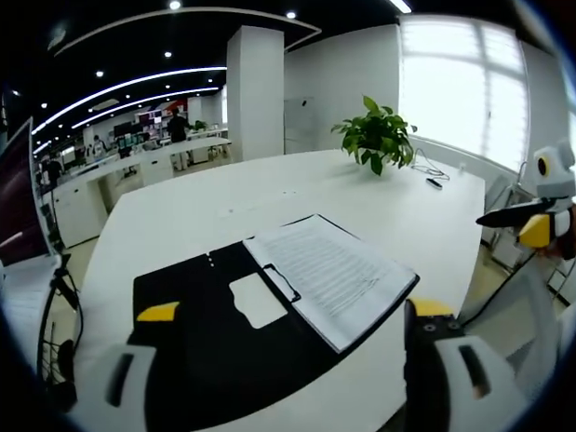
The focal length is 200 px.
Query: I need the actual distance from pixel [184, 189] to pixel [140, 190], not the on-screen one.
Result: 12.2 inches
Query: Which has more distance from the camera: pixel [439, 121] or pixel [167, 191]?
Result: pixel [439, 121]
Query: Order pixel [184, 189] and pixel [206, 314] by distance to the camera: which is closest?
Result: pixel [206, 314]
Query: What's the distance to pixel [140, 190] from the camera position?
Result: 31.1 inches
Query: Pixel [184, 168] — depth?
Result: 163.7 inches
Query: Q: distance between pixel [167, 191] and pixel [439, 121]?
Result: 103.7 inches
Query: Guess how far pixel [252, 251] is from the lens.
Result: 15.2 inches
